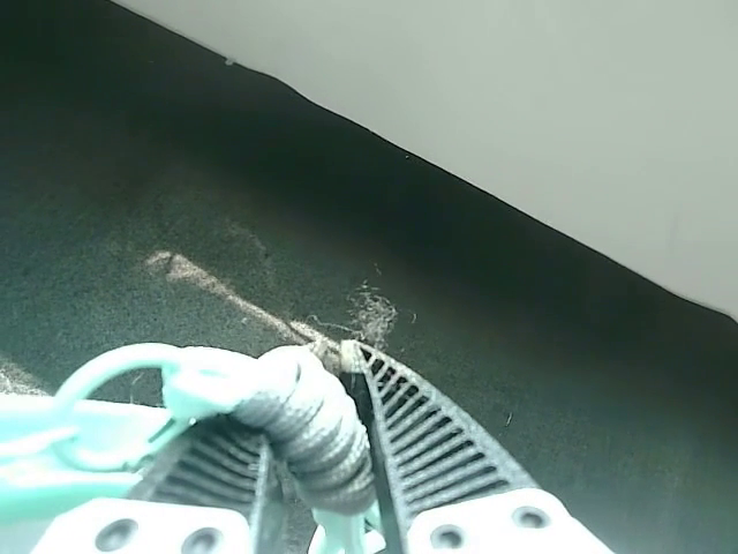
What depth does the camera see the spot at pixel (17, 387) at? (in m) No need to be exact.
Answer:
It's 0.26 m away.
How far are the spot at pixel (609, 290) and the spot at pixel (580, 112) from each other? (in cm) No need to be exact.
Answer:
Roughly 11 cm in a straight line.
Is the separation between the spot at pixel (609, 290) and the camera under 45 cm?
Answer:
yes
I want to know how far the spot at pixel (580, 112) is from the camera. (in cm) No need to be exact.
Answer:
The spot at pixel (580, 112) sits about 28 cm away.
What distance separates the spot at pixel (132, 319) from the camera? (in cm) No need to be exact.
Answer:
The spot at pixel (132, 319) sits about 28 cm away.
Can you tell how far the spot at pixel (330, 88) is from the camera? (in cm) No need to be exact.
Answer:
About 33 cm.
